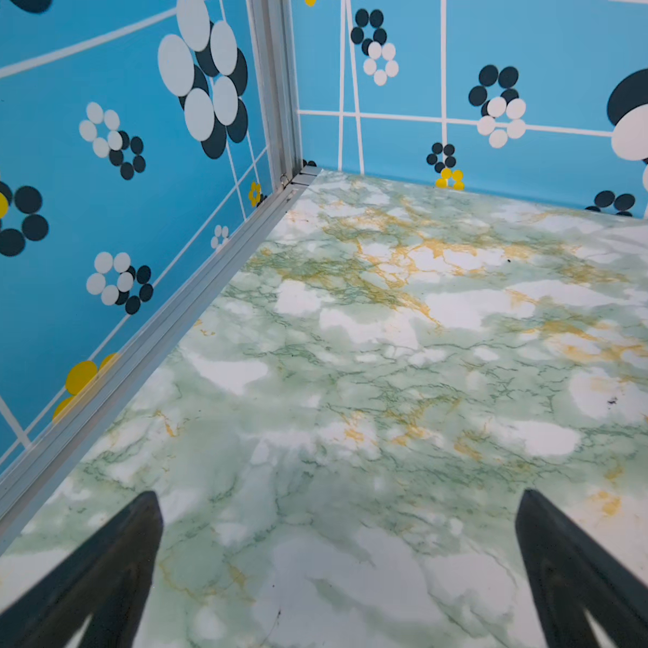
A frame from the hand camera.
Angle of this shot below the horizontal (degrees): 47
